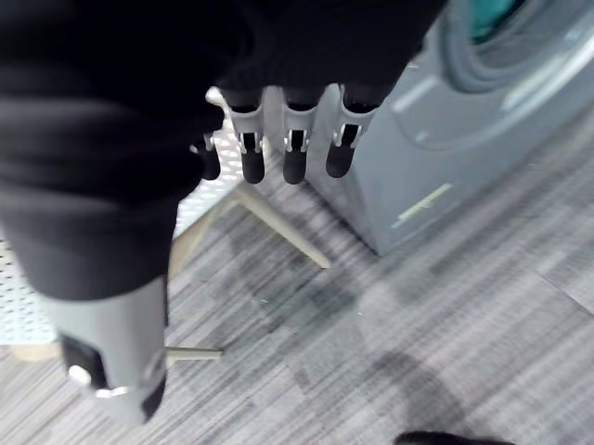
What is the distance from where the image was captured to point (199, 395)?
588mm

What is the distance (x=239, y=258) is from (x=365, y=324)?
30.4cm

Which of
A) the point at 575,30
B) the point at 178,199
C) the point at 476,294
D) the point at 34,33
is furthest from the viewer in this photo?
the point at 476,294

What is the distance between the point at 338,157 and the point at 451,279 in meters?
0.437

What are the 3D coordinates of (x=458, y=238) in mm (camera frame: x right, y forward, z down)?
(295, 512, 0)

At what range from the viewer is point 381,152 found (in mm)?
303

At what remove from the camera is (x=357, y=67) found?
0.078m

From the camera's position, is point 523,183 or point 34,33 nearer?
point 34,33

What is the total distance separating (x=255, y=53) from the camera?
0.215ft

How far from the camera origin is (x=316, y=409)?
50.5 cm

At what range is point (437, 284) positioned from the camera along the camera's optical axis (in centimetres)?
50.0

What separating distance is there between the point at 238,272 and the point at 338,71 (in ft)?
1.942

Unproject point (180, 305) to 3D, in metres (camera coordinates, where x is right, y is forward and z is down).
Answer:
(-0.252, 0.665, 0.153)

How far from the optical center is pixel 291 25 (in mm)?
61

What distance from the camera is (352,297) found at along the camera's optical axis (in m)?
0.542

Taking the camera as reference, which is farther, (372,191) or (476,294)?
(476,294)

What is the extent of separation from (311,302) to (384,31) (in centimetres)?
52.8

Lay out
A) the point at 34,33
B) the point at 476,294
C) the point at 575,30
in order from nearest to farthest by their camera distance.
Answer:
the point at 34,33, the point at 575,30, the point at 476,294

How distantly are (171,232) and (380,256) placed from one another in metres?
0.524

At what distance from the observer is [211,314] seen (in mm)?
632

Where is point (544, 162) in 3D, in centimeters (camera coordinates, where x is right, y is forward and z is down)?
(44.0, 50.4, -13.3)

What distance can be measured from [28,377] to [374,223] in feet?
3.182

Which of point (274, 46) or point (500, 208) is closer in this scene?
point (274, 46)
